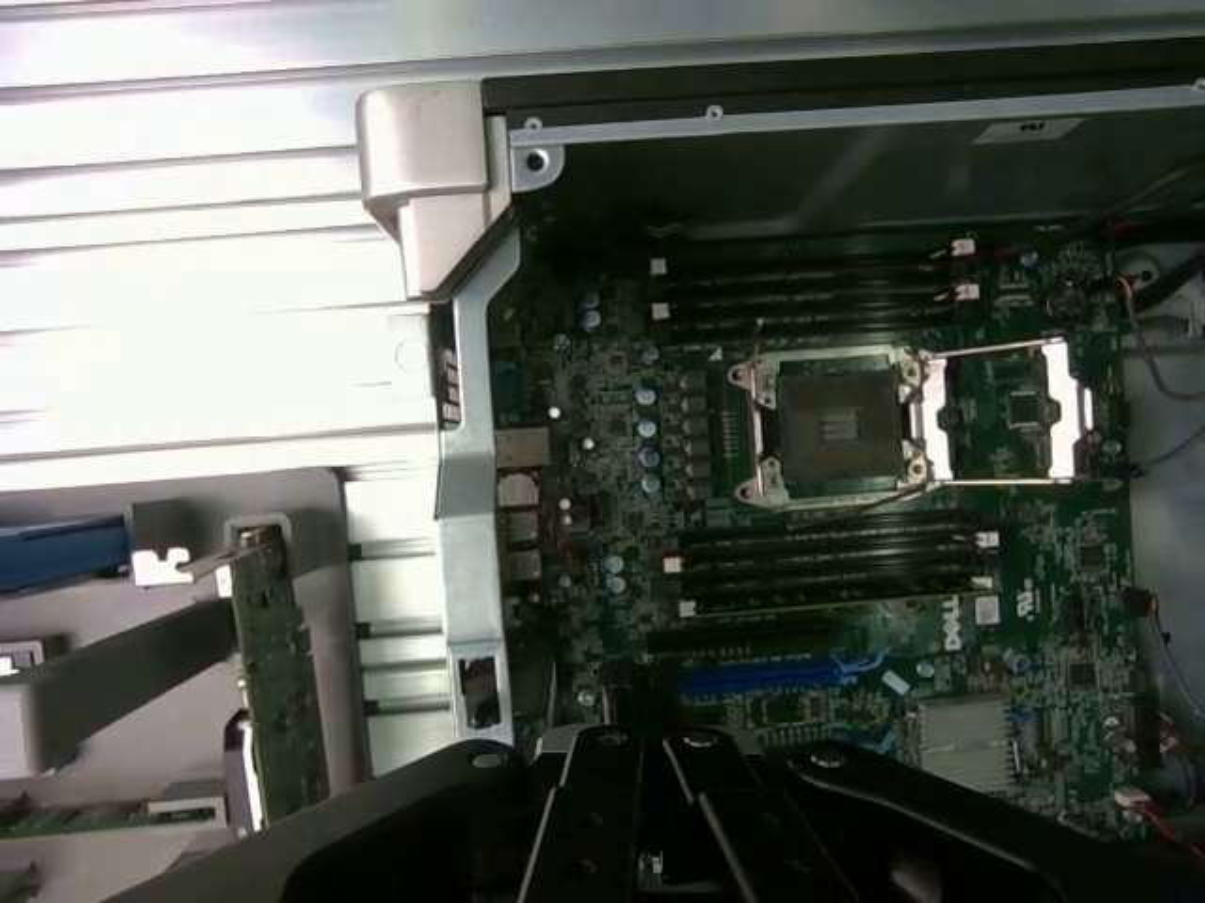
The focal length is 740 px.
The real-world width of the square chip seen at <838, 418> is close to 5.9 cm.
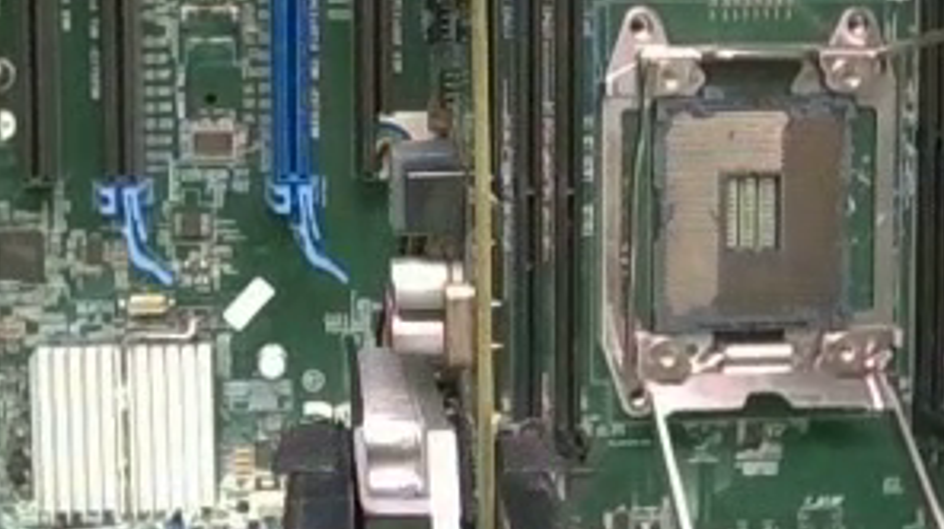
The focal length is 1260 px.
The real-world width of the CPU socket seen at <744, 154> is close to 7.5 cm.
